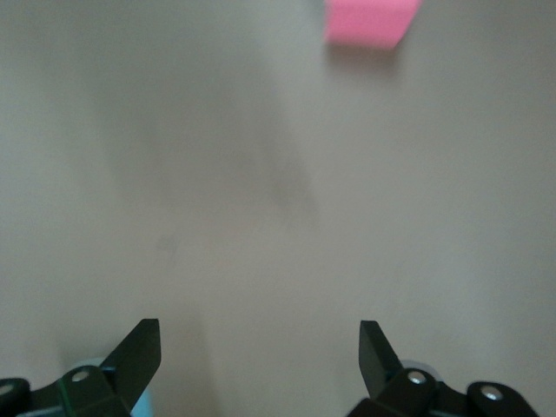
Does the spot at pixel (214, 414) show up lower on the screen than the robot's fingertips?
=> yes
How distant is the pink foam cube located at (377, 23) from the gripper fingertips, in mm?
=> 224
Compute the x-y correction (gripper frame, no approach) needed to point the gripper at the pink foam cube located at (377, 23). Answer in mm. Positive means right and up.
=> 79, 189
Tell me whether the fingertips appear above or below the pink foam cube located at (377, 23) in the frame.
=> below
